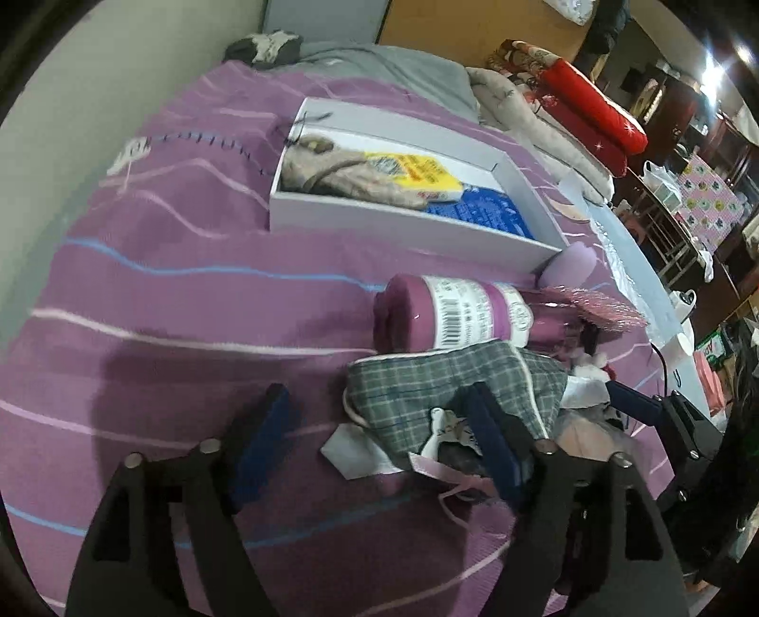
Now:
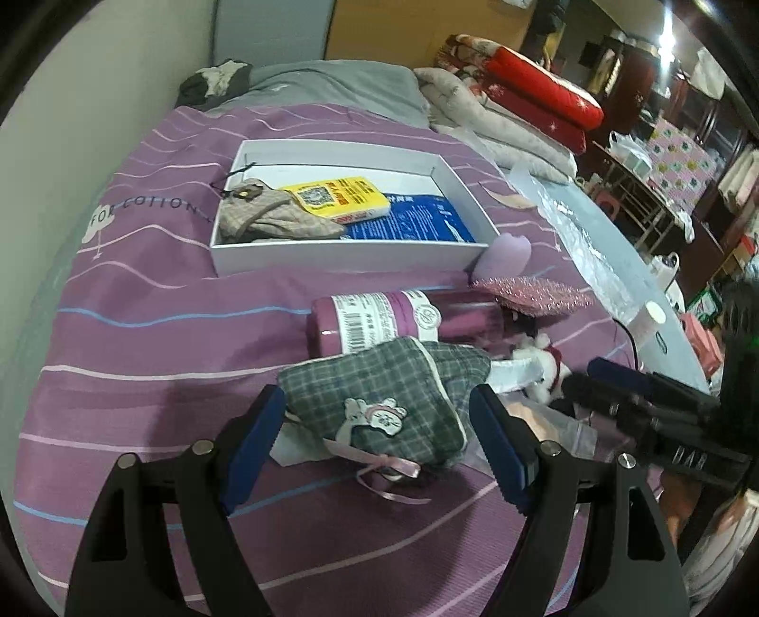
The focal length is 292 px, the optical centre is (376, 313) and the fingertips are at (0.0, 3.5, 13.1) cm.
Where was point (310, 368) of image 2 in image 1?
[391, 366]
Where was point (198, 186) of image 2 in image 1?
[251, 135]
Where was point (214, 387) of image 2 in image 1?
[264, 366]
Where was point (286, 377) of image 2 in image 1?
[360, 373]
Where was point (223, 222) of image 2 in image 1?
[288, 169]
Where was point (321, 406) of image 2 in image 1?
[403, 415]
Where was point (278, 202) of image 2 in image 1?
[353, 161]
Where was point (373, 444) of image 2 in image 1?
[461, 465]
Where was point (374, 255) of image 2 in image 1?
[452, 238]
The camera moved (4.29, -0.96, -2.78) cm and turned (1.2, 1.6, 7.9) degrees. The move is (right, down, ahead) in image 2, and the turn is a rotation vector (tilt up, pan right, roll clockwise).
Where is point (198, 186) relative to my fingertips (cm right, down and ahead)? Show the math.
Same point in image 1: (251, 135)
Lens distortion: too large to triangulate
Depth ≈ 22.6 cm
Right of the camera ≈ -17.3 cm
Down from the camera ≈ -12.3 cm
Offset = (right, down, depth) − fingertips = (-17.3, -12.3, 22.6) − (0.0, 3.5, 13.1) = (-17.3, -15.8, 9.5) cm
Is that point where the fingertips would close? no
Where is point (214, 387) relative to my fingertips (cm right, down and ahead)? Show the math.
Same point in image 1: (264, 366)
Lens distortion: too large to triangulate
Depth ≈ 14.1 cm
Right of the camera ≈ -9.0 cm
Down from the camera ≈ 4.1 cm
Offset = (right, down, depth) − fingertips = (-9.0, 4.1, 14.1) − (0.0, 3.5, 13.1) = (-9.0, 0.6, 1.0) cm
Is that point where the fingertips would close? no
